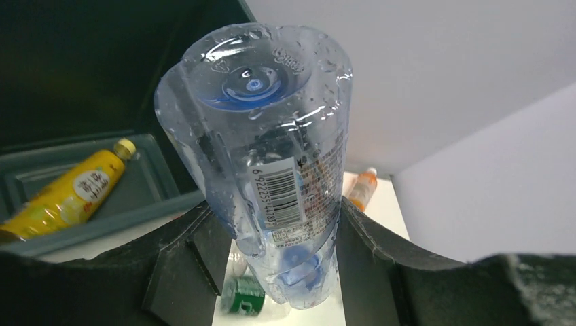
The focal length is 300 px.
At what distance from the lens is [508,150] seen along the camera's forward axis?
786mm

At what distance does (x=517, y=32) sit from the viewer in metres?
0.539

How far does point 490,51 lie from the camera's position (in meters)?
0.573

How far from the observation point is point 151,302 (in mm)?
64

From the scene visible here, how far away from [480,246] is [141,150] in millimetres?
877

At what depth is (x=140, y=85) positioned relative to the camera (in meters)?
0.461

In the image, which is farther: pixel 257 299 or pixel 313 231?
pixel 257 299

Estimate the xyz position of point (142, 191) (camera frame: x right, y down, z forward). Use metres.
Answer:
(-0.264, 0.045, 0.516)

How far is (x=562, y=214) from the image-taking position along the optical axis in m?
0.675

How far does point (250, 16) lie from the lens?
0.362 metres

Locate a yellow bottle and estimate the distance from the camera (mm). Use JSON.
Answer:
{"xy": [68, 193], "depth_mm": 401}

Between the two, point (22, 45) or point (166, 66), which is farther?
point (166, 66)

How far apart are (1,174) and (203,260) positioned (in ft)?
1.649

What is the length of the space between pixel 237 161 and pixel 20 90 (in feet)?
1.437

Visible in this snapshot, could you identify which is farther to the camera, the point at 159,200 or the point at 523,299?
the point at 159,200

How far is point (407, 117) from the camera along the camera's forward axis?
74.4 cm

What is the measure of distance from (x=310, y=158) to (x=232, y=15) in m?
0.352

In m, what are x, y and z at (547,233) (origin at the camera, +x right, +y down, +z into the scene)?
(0.606, 0.161, 0.692)
